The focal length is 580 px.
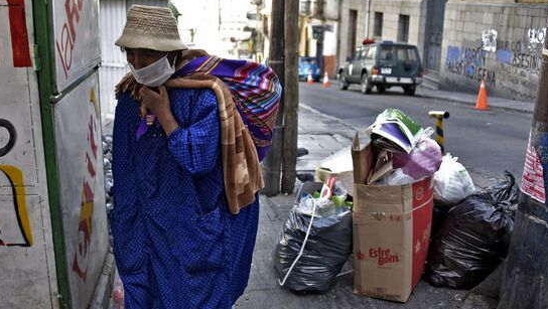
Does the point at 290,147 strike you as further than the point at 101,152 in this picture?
Yes

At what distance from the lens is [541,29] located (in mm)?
16199

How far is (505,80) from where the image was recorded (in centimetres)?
1818

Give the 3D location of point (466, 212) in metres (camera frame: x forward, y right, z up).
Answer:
(3.89, 1.28, -0.39)

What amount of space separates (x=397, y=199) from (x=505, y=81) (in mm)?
16208

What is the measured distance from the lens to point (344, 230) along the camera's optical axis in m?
3.78

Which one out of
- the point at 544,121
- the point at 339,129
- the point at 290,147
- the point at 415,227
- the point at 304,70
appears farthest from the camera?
the point at 304,70

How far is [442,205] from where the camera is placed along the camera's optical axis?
4.14 metres

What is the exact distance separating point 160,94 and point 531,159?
211cm

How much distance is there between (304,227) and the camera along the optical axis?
12.5ft

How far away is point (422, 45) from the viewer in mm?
24020

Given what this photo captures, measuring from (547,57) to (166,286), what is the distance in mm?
2254

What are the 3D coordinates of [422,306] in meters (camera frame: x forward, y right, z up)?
(3.70, 0.94, -0.96)

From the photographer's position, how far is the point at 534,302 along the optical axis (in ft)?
10.8

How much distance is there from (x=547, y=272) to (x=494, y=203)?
2.55 feet

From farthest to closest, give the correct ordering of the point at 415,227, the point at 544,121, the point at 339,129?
the point at 339,129 → the point at 415,227 → the point at 544,121

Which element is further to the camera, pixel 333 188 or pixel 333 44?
pixel 333 44

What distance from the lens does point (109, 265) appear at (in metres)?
3.86

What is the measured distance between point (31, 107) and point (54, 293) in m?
0.88

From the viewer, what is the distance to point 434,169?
3.69 metres

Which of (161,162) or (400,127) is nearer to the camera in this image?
(161,162)

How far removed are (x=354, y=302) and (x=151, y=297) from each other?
1.57 meters

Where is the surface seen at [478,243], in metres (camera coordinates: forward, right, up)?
(3.83, 1.34, -0.58)
